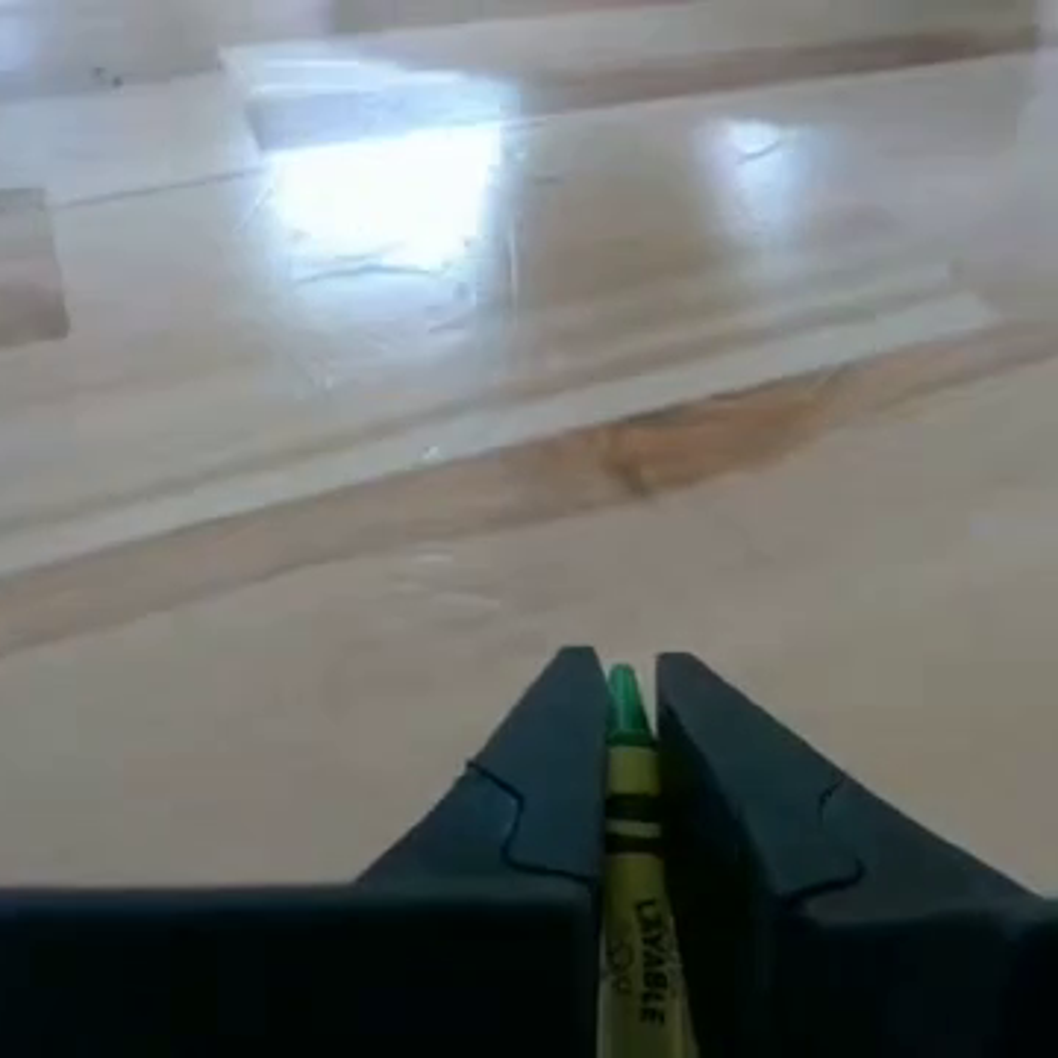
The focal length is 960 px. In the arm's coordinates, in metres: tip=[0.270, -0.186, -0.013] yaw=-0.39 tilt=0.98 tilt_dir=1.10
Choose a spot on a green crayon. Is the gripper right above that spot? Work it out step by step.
Green crayon: pixel (630, 794)
Where the gripper would land: (641, 702)
Offset right in the image ≈ -0.004 m
Offset up in the image ≈ -0.016 m
Image right, in the arm's axes = (cos(yaw), sin(yaw)) = (cos(-0.39), sin(-0.39)) = (0.925, -0.380)
Image up, in the arm's axes = (-sin(yaw), cos(yaw)) = (0.380, 0.925)
Move = offset right × image right + offset up × image up = -0.004 × (0.925, -0.380) + (-0.016) × (0.380, 0.925) = (-0.010, -0.013) m
New position = tip + move = (0.270, -0.186) + (-0.010, -0.013) = (0.260, -0.199) m
Length of the move = √((-0.010)² + (-0.013)²) = 0.016 m
Lined up (within 0.02 m)? 0.016 < 0.02, so yes
